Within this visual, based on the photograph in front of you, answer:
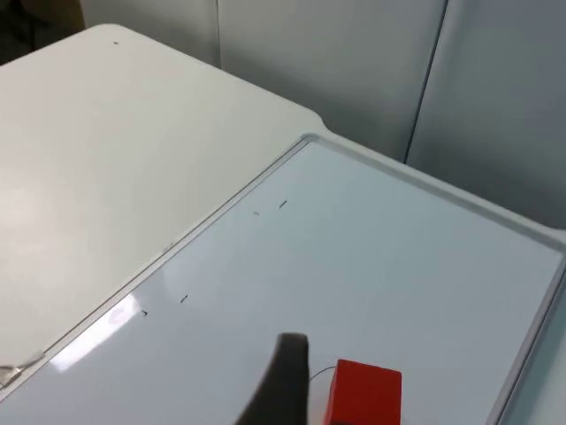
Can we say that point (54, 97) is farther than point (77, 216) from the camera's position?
Yes

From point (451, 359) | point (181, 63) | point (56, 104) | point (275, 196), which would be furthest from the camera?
point (181, 63)

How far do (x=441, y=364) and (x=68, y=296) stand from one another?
39.3cm

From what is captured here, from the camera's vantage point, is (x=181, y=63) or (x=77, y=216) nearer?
(x=77, y=216)

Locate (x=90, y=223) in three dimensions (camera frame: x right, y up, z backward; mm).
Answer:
(-233, 6, -659)

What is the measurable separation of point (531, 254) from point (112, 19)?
92.8cm

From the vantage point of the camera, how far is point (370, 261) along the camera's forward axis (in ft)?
2.056

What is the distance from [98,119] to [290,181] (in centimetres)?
31.7

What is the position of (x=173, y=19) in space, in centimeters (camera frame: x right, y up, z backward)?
(-20.2, 39.0, -101.7)

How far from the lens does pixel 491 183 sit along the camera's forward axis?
30.60 inches

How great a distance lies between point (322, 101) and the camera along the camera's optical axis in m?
0.898

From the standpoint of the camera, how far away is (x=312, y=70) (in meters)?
0.876

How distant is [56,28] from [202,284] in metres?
1.606

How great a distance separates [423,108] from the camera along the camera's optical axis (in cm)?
78.1

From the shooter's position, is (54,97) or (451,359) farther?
(54,97)

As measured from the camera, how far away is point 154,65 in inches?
36.81

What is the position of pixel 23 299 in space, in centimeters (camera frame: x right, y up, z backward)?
(-27.3, -7.6, -57.5)

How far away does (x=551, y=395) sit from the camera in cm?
52.1

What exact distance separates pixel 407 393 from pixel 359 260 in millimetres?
168

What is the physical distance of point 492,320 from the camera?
0.575m

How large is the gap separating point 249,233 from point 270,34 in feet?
1.328

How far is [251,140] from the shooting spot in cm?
79.5

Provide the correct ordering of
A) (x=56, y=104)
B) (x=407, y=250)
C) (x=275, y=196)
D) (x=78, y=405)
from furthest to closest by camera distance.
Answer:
(x=56, y=104)
(x=275, y=196)
(x=407, y=250)
(x=78, y=405)
